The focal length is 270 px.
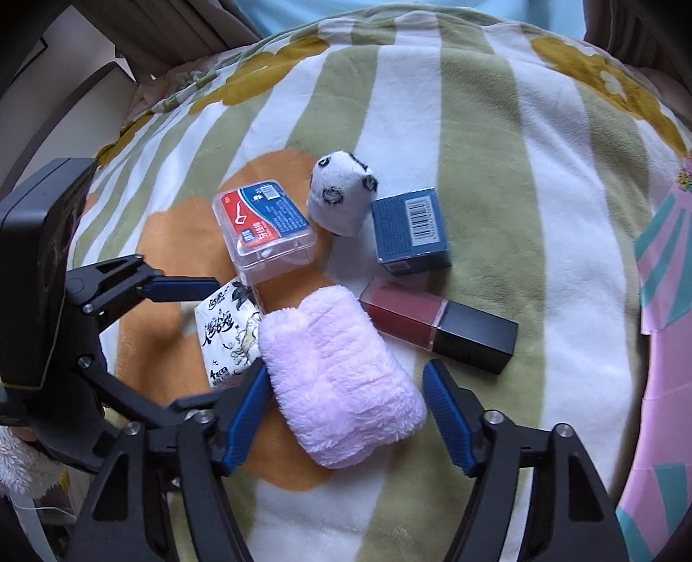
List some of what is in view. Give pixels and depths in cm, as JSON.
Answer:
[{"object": "folded pink fluffy cloth", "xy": [341, 376], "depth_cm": 9.7}, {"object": "blanket", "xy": [497, 151], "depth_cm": 15.3}, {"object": "tissue pack", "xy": [229, 328], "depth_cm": 14.2}]

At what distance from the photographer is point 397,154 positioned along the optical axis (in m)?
0.177

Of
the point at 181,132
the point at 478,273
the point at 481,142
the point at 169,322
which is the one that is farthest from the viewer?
the point at 181,132

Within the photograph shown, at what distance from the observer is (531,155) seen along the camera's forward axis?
0.144 meters

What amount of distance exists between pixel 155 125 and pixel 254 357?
73.3 cm

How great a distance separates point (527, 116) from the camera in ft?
0.475

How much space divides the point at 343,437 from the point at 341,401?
1.4 cm

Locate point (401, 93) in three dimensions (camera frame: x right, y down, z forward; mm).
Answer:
(52, -189, 190)

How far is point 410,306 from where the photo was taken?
0.420 ft

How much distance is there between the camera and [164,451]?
0.202 ft

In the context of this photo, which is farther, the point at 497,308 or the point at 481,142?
the point at 481,142

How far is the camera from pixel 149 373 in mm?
164

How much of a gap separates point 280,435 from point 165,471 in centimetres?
7.1

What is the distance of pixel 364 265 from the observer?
0.529 ft

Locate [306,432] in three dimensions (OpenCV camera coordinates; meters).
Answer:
(-0.015, 0.053, 0.092)

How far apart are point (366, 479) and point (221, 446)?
0.257 ft

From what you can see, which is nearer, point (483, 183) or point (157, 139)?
point (483, 183)

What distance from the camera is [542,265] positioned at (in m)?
0.123
